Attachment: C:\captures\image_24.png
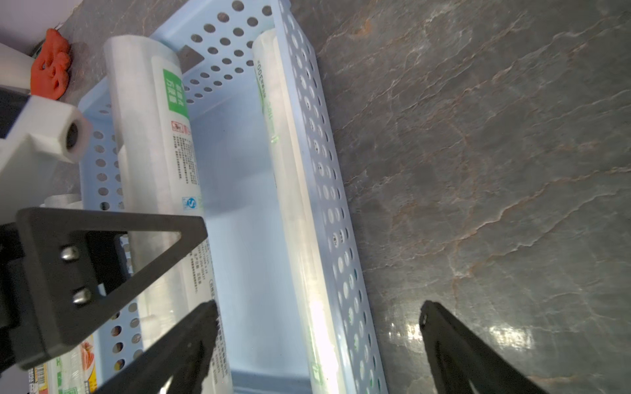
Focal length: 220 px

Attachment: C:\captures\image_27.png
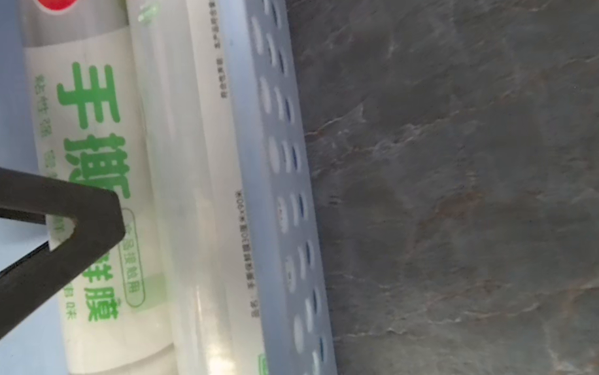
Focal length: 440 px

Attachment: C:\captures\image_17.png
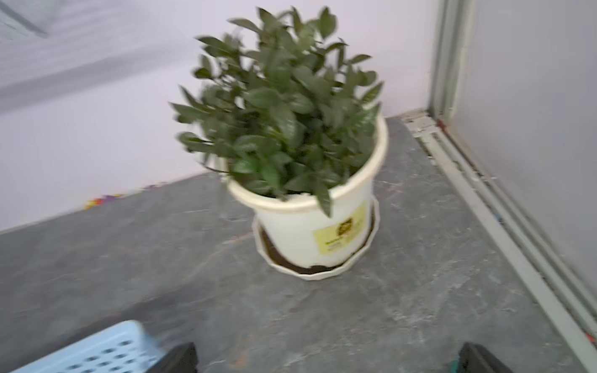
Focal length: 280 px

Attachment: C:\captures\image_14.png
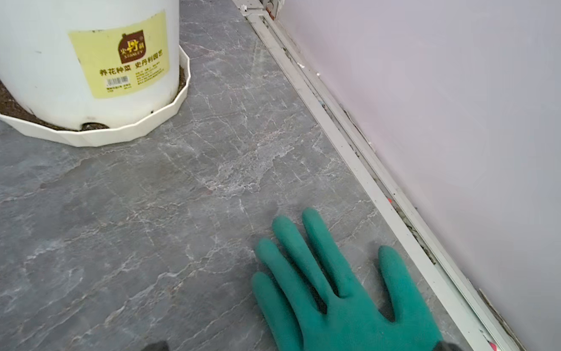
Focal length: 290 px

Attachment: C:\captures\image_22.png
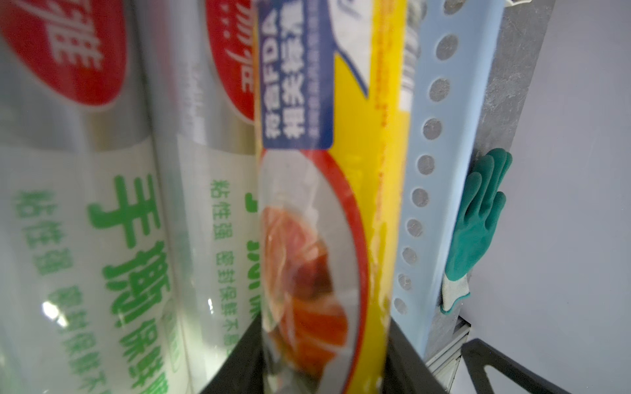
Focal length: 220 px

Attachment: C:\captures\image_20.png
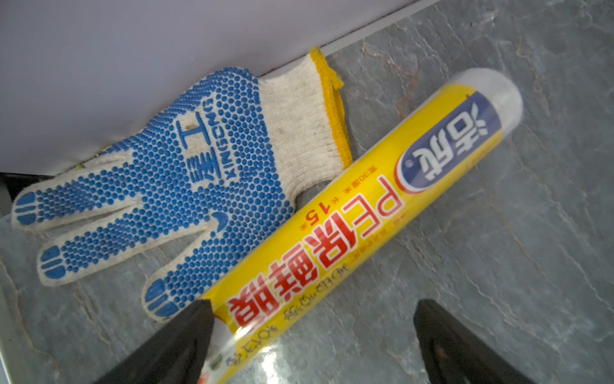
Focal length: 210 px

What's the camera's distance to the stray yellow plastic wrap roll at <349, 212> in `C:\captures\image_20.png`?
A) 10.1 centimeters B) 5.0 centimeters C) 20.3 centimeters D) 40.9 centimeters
A) 10.1 centimeters
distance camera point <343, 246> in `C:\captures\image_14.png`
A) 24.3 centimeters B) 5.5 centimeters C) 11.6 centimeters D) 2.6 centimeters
A) 24.3 centimeters
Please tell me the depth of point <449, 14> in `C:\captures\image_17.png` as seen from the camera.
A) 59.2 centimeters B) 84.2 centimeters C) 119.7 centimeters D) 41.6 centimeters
D) 41.6 centimeters
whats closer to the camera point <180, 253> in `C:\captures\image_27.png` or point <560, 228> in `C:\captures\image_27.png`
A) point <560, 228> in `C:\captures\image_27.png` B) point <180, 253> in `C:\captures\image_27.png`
B) point <180, 253> in `C:\captures\image_27.png`
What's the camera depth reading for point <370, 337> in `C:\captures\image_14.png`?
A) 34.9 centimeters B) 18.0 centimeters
B) 18.0 centimeters
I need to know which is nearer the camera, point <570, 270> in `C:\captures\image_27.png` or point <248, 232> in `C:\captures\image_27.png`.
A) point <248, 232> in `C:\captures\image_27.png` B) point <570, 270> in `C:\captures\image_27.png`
A) point <248, 232> in `C:\captures\image_27.png`
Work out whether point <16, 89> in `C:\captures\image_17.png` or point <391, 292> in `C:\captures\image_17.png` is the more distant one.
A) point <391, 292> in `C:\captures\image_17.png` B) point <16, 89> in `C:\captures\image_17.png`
B) point <16, 89> in `C:\captures\image_17.png`
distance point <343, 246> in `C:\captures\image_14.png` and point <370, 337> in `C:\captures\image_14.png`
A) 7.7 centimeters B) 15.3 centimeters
A) 7.7 centimeters
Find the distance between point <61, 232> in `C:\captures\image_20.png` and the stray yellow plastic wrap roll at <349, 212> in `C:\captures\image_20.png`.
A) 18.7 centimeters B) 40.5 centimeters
A) 18.7 centimeters
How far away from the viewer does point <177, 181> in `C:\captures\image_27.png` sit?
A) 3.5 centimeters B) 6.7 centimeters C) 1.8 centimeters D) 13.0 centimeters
D) 13.0 centimeters
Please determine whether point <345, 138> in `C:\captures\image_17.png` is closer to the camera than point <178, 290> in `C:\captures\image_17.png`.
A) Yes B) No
A) Yes
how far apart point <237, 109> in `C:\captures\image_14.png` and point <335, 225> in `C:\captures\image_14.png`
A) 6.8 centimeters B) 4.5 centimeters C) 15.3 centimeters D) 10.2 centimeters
C) 15.3 centimeters
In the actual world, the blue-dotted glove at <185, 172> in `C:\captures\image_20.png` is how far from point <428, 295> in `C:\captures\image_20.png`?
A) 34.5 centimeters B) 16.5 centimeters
B) 16.5 centimeters
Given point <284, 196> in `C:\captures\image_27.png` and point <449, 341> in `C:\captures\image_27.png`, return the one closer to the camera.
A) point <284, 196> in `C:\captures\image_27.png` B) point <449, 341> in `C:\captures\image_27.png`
A) point <284, 196> in `C:\captures\image_27.png`
